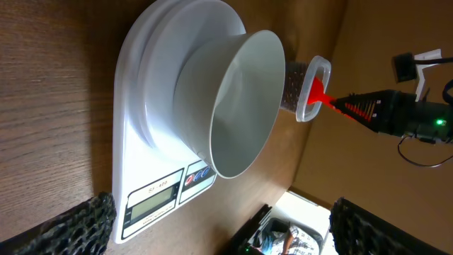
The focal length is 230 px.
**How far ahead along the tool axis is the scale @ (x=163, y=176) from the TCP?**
0.10 m

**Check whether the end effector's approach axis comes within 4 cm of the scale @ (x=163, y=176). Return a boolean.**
false

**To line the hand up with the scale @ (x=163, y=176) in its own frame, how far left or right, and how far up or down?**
0.06 m to the left, 0.06 m down

